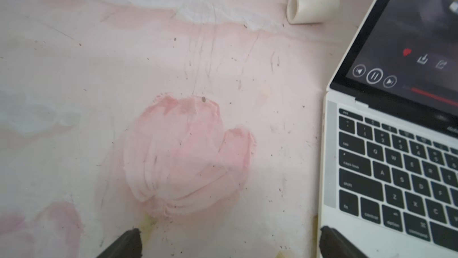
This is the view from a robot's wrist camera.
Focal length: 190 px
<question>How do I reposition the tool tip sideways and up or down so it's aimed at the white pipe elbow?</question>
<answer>Move 10.5 centimetres to the right and 11.6 centimetres up.</answer>
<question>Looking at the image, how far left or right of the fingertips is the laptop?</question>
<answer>That's 16.3 centimetres to the right.</answer>
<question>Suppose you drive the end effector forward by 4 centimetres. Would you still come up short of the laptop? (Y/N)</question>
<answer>Y</answer>
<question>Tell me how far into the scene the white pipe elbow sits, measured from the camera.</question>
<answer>Approximately 24.5 centimetres.</answer>
